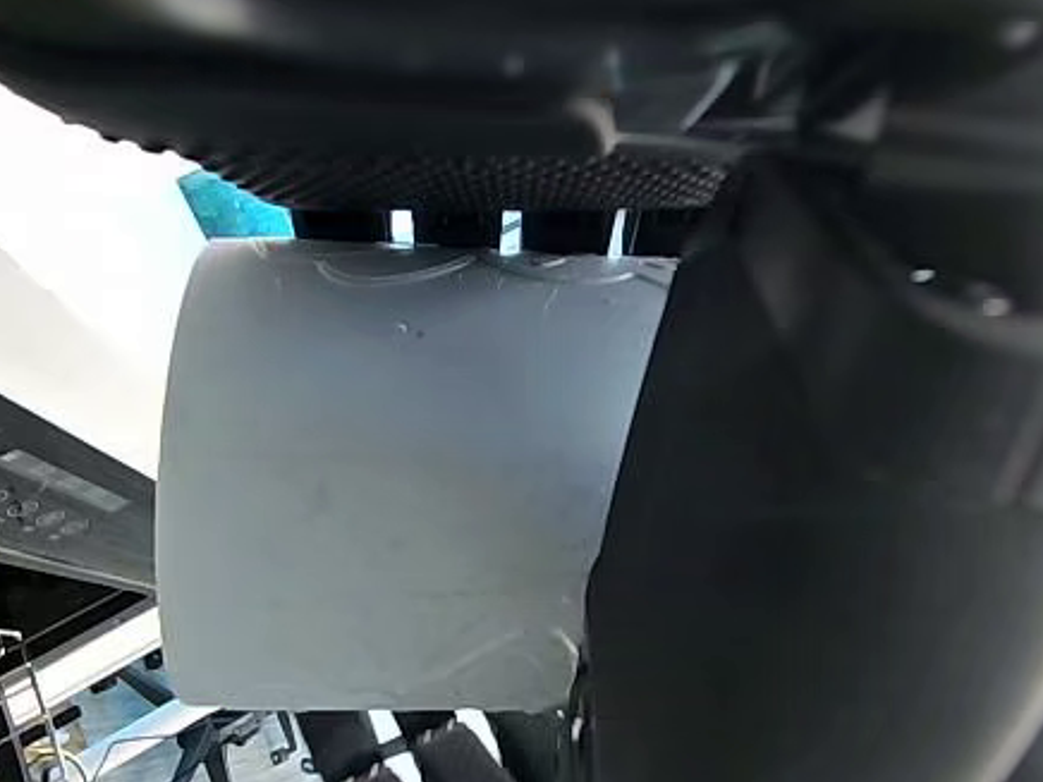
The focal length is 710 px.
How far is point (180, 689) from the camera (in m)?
0.088
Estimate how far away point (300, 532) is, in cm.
8.4
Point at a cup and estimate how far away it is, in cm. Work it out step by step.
Position in the image: (391, 489)
Opposite edges: (395, 710), (422, 245)
Size in the image = sqrt((422 - 395)^2 + (710 - 245)^2) = 466 px
Actual size ≈ 5.9 cm
Distance from the camera = focal length * actual size / size in the image = 710 * 5.9 / 466 = 9.0 cm
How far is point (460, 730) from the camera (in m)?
0.171
